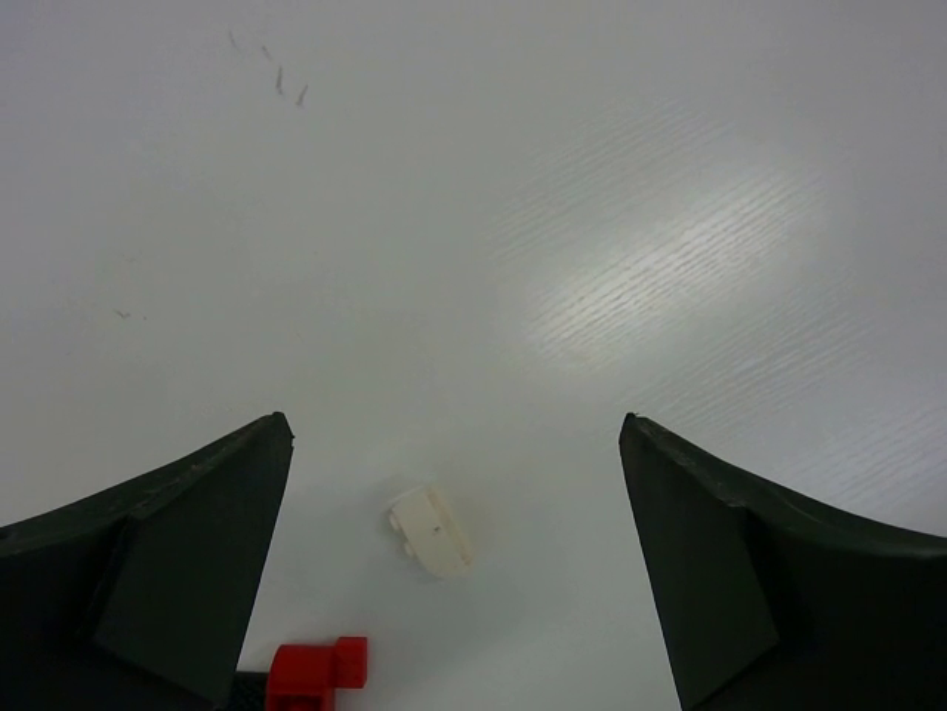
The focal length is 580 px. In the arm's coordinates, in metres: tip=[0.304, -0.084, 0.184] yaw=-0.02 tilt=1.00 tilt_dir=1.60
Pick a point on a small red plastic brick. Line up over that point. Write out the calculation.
Small red plastic brick: pixel (307, 674)
Going straight down, the gripper lands at: (487, 430)
Error right in the image ≈ -0.094 m
Error up in the image ≈ -0.127 m
Image right, in the arm's axes = (cos(yaw), sin(yaw)) = (cos(-0.02), sin(-0.02)) = (1.000, -0.020)
Image up, in the arm's axes = (-sin(yaw), cos(yaw)) = (0.020, 1.000)
Move = error right * image right + error up * image up = -0.094 * (1.000, -0.020) + (-0.127) * (0.020, 1.000) = (-0.097, -0.125) m
Goal = tip + move = (0.304, -0.084) + (-0.097, -0.125) = (0.207, -0.209) m
Length of the move = sqrt((-0.097)^2 + (-0.125)^2) = 0.158 m
Lined up already (within 0.02 m)? 0.158 >= 0.02, so no
